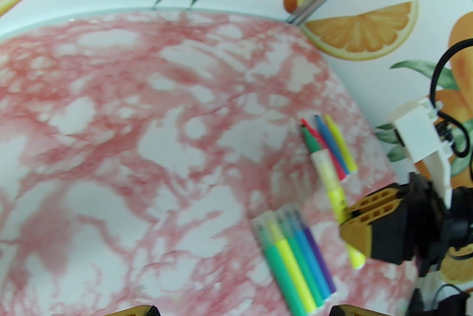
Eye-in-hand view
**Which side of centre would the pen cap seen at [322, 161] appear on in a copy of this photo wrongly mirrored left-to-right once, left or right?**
left

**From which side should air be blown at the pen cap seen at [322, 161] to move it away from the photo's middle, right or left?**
left

